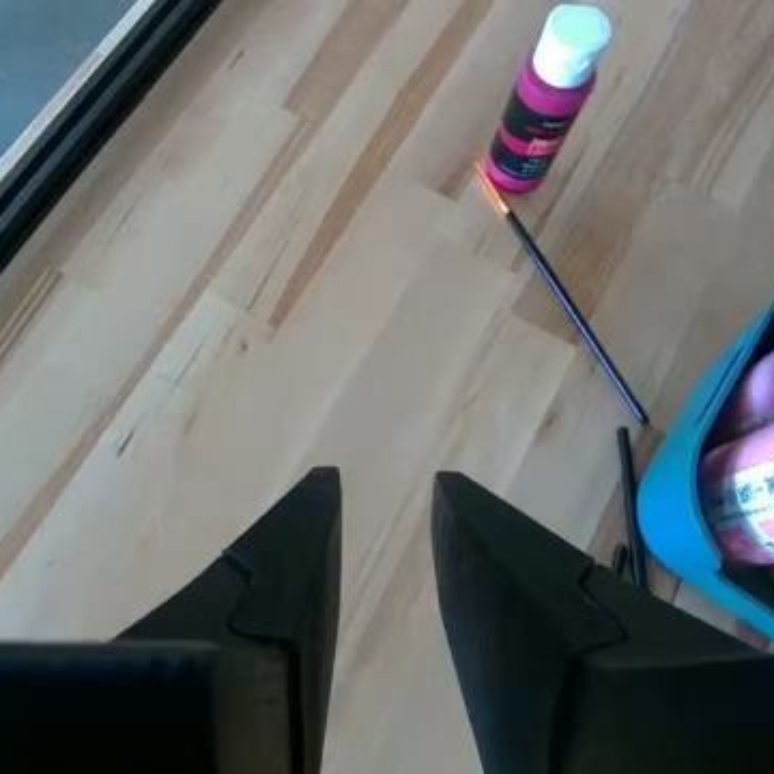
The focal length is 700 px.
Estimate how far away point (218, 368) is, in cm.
34.2
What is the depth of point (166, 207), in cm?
36.9
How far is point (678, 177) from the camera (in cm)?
38.0
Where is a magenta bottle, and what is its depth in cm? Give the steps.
Location: (553, 84)
Endpoints: (517, 82), (579, 113)
Size in the image = sqrt((579 - 517)^2 + (113 - 82)^2) = 69 px
Physical size ≈ 3.1 cm
Depth = focal length * physical size / size in the image = 700 * 3.1 / 69 = 31.4 cm
